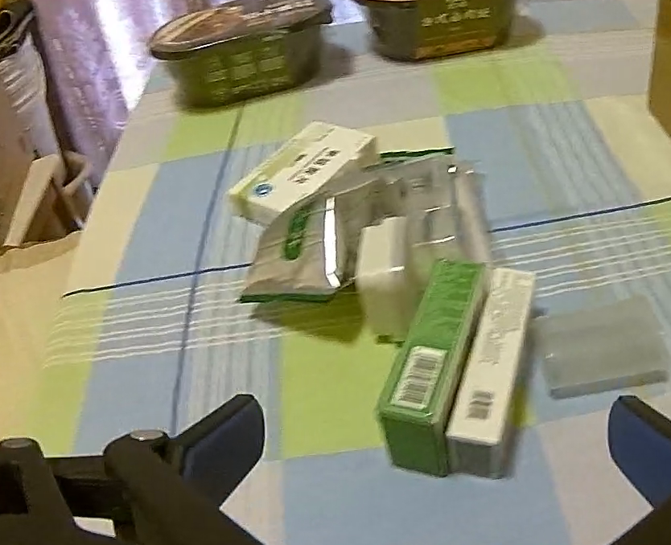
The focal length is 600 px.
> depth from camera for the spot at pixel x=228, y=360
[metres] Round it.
0.41 m
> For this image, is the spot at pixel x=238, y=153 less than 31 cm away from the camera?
no
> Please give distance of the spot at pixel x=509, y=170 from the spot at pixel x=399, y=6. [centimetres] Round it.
24 cm
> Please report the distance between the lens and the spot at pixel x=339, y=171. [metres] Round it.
0.50 m
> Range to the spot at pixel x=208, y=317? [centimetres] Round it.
44 cm
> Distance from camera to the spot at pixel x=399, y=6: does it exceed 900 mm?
no
